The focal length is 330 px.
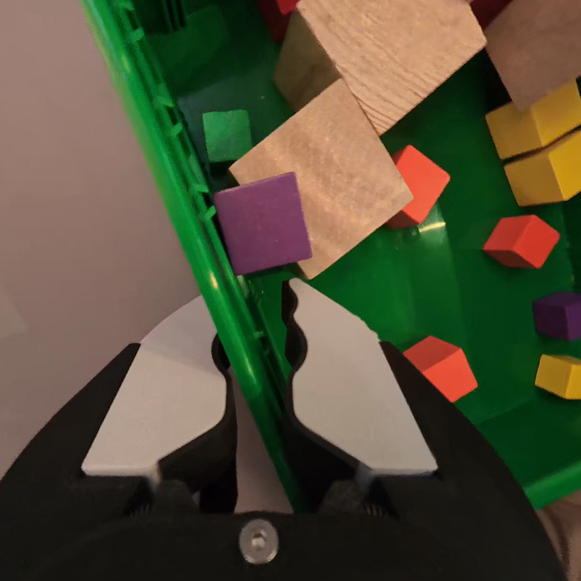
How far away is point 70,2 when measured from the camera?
0.472 feet

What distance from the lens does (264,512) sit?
0.05m

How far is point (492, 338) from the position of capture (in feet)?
0.69

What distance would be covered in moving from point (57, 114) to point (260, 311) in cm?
13.0

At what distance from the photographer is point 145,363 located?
0.08m

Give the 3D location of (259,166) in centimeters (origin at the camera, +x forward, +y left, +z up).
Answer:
(11.9, 1.2, 4.3)

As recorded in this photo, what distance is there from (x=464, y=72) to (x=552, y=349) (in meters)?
0.17

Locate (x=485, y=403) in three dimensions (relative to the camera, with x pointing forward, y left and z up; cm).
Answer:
(21.5, -12.1, -7.2)

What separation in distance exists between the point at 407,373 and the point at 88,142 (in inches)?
6.59

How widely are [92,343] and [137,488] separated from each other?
131 mm

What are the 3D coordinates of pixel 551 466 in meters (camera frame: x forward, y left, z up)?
(0.179, -0.135, -0.093)

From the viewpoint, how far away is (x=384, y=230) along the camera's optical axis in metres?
0.19

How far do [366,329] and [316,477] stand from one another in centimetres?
4.6

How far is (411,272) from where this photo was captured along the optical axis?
193 millimetres

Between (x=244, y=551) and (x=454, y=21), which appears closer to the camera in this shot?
(x=244, y=551)

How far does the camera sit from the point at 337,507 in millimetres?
55

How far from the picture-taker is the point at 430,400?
78mm

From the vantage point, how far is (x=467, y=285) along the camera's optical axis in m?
0.20

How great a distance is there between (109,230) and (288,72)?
10.8cm
